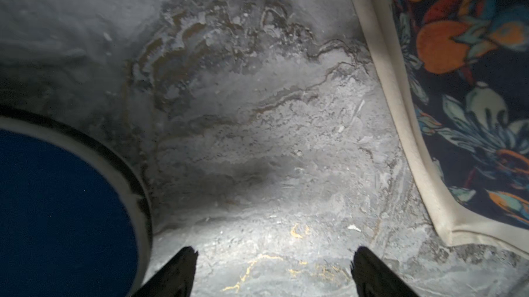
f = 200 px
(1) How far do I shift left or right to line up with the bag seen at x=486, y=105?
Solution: 0.100 m right
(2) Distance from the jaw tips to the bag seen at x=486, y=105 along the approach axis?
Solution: 0.031 m
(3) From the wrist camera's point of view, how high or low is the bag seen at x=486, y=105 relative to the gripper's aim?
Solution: 0.064 m up
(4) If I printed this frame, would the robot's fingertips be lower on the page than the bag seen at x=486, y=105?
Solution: yes
